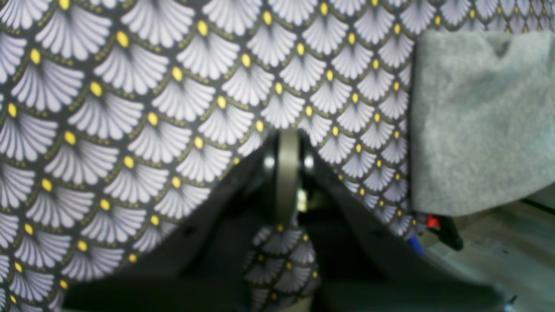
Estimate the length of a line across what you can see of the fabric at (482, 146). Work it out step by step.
True size ≈ 14.8 cm
Opposite edges: (482, 32), (482, 209)
Size in pixels = 209 - 32 = 177 px
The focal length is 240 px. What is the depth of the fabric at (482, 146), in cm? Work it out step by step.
Depth = focal length × true size / size in pixels = 240 × 14.8 / 177 = 20.1 cm
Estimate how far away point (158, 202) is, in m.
0.144
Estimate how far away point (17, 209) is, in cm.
12.4
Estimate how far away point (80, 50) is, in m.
0.113
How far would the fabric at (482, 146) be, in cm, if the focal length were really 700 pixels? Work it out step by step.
Depth = focal length × true size / size in pixels = 700 × 14.8 / 177 = 58.5 cm
